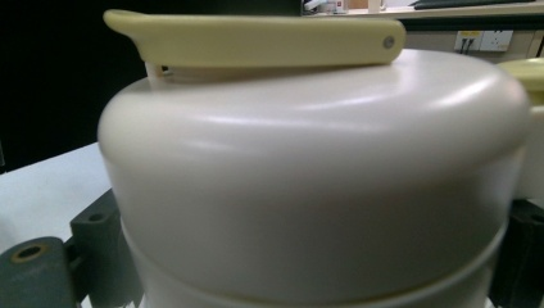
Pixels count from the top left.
**Depth to the surface at column 31, row 196, please. (Unit: mm)**
The distance from the camera to the surface at column 31, row 196 comes out to 279 millimeters.

**Work out which of the surface at column 498, row 44 and the surface at column 522, row 225 is closer to the camera.**
Between the surface at column 498, row 44 and the surface at column 522, row 225, the one that comes first in depth is the surface at column 522, row 225.

**Depth-wise, how much farther is the surface at column 87, row 60 than the surface at column 277, row 209? (Unit: mm)**
The depth gap between the surface at column 277, row 209 and the farther surface at column 87, row 60 is 599 millimeters.

**distance the surface at column 498, row 44 and the surface at column 277, row 209
(Unit: mm)**
The Euclidean distance from the surface at column 498, row 44 to the surface at column 277, row 209 measures 1363 millimeters.

**From the camera, how far is the surface at column 177, row 80? (Unit: mm)**
The surface at column 177, row 80 sits 62 millimeters from the camera.

**Find the distance between the surface at column 177, row 80 and the surface at column 31, row 196. (Unit: mm)**
A straight line from the surface at column 177, row 80 to the surface at column 31, row 196 would be 315 millimeters long.

**Find the distance between the surface at column 522, row 225 and the surface at column 87, row 60. (Unit: mm)**
Measured point to point, the surface at column 522, row 225 and the surface at column 87, row 60 are 791 millimeters apart.

